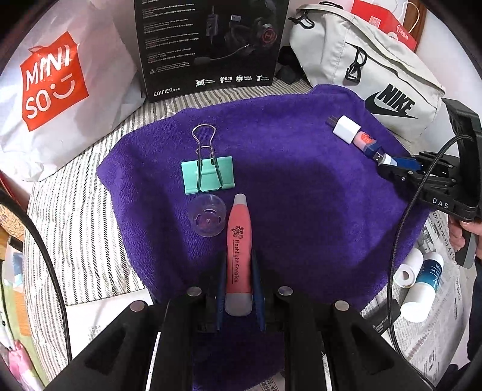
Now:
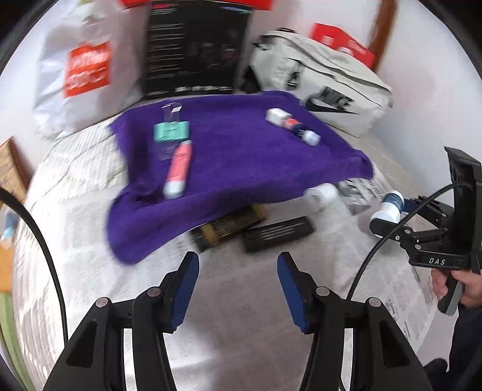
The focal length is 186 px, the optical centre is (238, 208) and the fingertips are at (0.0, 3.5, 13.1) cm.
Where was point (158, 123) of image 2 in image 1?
[183, 161]
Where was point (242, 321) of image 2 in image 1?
out of view
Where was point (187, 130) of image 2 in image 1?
[231, 172]
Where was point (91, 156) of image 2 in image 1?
[89, 215]
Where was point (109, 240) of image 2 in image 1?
out of view
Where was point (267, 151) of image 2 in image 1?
[351, 200]
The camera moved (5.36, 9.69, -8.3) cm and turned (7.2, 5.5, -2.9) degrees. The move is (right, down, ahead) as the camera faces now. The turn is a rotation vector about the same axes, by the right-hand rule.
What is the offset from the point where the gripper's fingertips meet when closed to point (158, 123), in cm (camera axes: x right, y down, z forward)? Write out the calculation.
Match in image 1: (183, 161)
Lens distortion: too large to triangulate
Depth by eye: about 24.2 cm
Right of the camera: about -12.2 cm
Down from the camera: about -13.1 cm
From the fingertips = (right, down, depth) - fingertips = (-12.2, -13.1, 24.2) - (0.0, 3.5, 13.1) = (-12.2, -16.6, 11.1) cm
Between the fingers? no
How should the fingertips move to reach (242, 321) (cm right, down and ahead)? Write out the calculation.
Match in image 1: out of view, so can't triangulate
Depth by eye: about 12.6 cm
Right of the camera: about 0.3 cm
Down from the camera: about 8.8 cm
From the fingertips = (right, down, depth) - fingertips = (0.3, 8.8, 12.6) - (0.0, 3.5, 13.1) = (0.3, 5.3, -0.5) cm
Between the fingers? no
